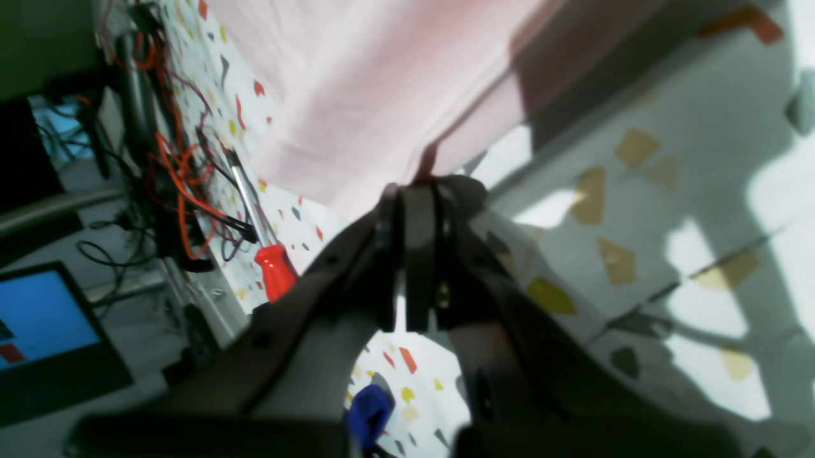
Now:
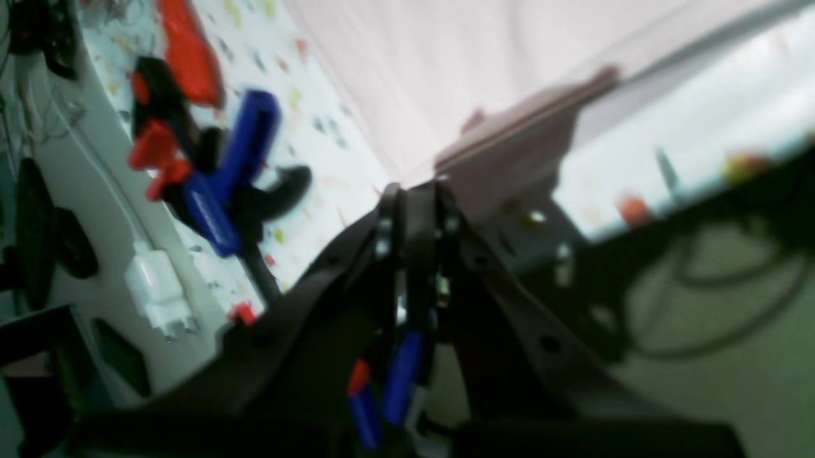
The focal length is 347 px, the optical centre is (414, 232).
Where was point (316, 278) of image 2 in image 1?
on the gripper
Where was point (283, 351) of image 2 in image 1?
on the gripper
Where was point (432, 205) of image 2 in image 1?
on the gripper
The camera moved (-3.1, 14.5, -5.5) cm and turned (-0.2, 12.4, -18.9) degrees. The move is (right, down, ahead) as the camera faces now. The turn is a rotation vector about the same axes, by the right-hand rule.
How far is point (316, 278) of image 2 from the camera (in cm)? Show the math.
In image 1: it moves with the camera, so can't triangulate
Depth by eye ≈ 7.9 cm
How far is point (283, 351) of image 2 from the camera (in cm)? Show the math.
In image 1: it moves with the camera, so can't triangulate
Depth by eye ≈ 6.0 cm
